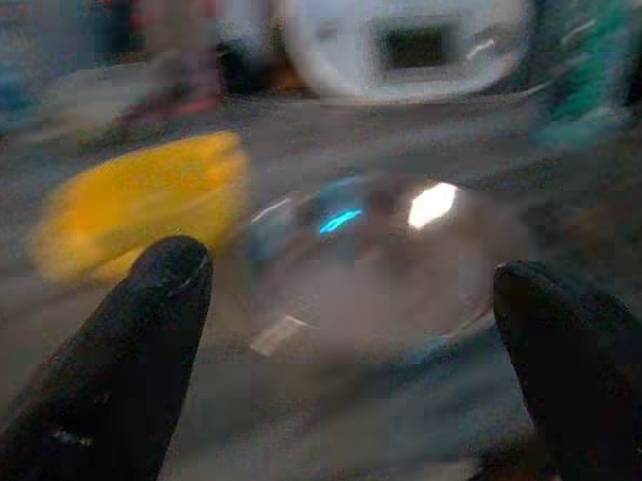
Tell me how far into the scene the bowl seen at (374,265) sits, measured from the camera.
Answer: About 0.261 meters
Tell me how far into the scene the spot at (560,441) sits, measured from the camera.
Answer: About 0.075 meters
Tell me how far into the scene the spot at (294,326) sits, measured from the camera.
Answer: About 0.222 meters
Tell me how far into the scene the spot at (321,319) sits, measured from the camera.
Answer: About 0.226 meters
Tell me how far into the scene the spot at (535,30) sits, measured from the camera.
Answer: About 0.541 meters
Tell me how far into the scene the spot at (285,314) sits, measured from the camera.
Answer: About 0.229 meters
